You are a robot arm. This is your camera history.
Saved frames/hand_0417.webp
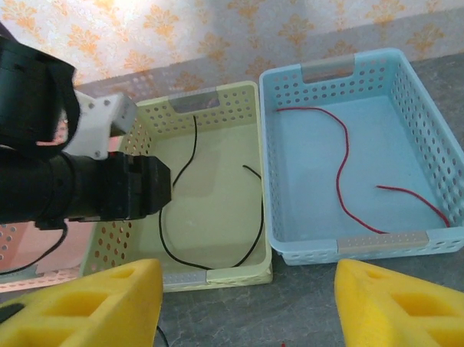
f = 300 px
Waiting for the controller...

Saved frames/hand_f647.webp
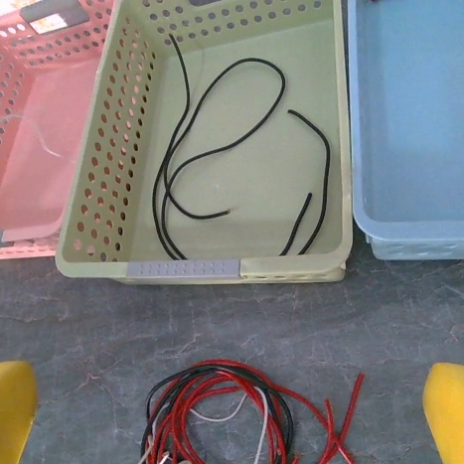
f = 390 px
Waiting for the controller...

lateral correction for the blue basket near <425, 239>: right
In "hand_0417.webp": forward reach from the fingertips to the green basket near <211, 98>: 40.2 cm
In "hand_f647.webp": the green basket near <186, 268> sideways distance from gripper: 2.7 cm left
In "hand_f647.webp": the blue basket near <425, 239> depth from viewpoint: 19.9 cm
